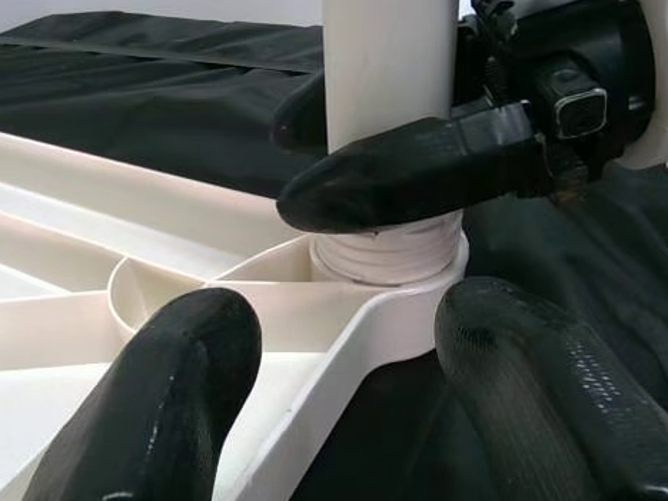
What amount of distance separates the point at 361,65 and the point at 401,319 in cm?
8.0

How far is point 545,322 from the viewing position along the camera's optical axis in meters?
0.077

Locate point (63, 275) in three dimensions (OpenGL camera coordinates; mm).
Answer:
(-109, -10, -226)

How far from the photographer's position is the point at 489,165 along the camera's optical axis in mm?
156

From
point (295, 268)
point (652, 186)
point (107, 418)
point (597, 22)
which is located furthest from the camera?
point (652, 186)

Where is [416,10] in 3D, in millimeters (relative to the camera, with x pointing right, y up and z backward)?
(22, 63, -157)

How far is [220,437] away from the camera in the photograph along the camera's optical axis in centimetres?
8.1

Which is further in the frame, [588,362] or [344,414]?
[344,414]

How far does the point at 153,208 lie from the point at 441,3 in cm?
14.7

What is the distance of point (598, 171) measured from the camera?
165 millimetres

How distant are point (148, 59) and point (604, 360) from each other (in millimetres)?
504

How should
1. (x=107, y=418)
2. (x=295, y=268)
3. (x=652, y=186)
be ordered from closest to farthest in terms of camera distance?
(x=107, y=418), (x=295, y=268), (x=652, y=186)

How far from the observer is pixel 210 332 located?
3.16 inches

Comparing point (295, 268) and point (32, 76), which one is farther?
point (32, 76)

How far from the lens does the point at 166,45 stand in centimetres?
53.2

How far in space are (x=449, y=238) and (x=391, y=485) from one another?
0.078 meters

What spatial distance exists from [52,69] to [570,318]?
0.519 m

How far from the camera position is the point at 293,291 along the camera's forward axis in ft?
0.618

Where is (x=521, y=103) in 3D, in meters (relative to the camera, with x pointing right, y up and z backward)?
(0.049, 0.039, -0.158)

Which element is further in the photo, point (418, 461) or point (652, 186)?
point (652, 186)

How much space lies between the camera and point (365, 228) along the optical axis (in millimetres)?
168

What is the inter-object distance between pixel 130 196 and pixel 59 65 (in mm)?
316

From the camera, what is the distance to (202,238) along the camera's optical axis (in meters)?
0.240
